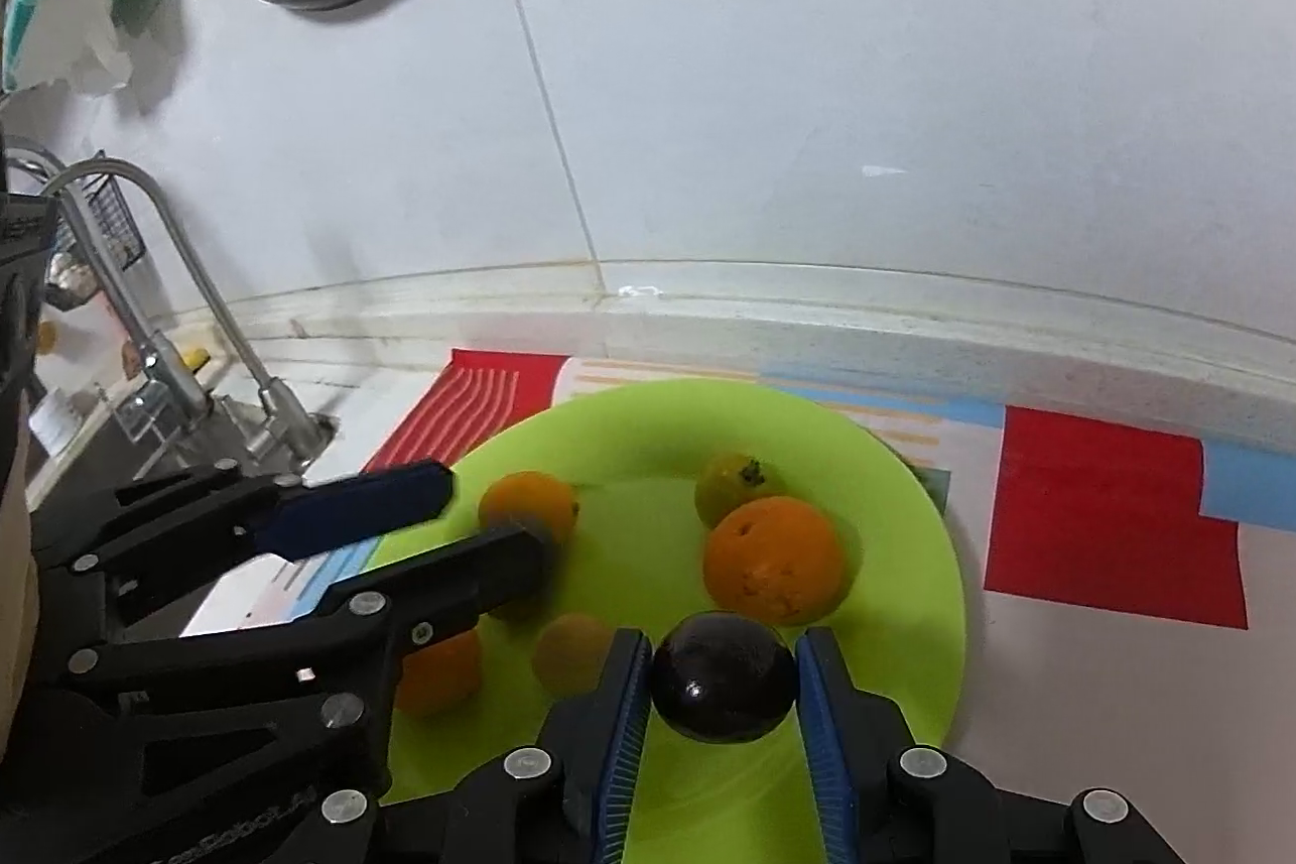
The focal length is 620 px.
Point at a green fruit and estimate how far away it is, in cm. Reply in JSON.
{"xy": [733, 479], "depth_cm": 20.4}
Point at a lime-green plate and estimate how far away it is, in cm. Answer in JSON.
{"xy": [722, 852], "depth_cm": 13.7}
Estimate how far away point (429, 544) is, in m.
0.226
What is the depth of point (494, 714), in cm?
18.2
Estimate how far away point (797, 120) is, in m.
0.193
